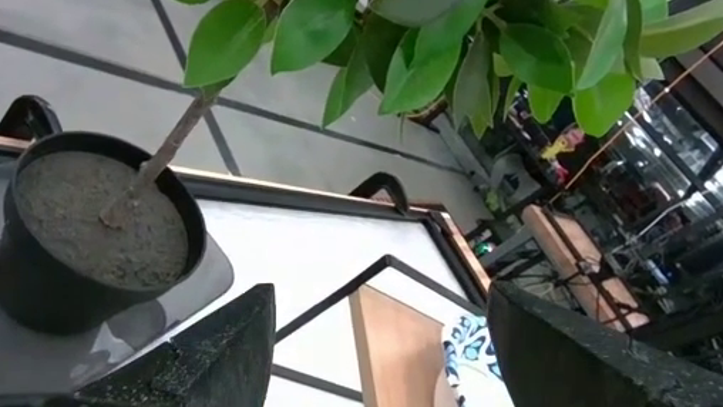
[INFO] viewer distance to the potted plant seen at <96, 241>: 27.0 centimetres
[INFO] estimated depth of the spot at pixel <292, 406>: 41.7 centimetres
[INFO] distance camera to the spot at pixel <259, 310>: 8.8 centimetres
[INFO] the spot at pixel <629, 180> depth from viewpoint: 346.3 centimetres
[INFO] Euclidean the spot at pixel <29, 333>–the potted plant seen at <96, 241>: 9.0 centimetres
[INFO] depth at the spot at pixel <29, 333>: 29.0 centimetres
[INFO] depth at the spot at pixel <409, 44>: 13.5 centimetres
